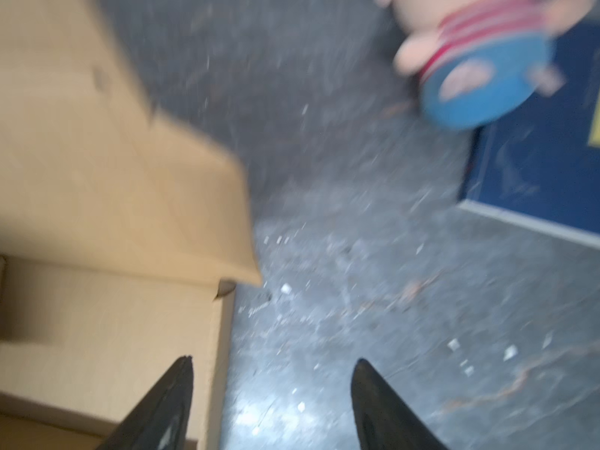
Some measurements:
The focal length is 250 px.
Tell me if the plush doll at (476,49) is on the left or right side of the fingertips as seen in the image.
A: right B: left
A
Say the blue book at (558,167) slides left. Does it end up farther from the gripper?
A: No B: Yes
A
As seen in the frame, should the blue book at (558,167) be carried up or down to reach the plush doll at (476,49)?
A: down B: up
B
